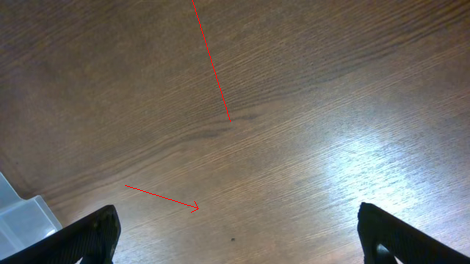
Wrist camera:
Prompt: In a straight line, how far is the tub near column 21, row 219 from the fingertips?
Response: 38.6 cm.

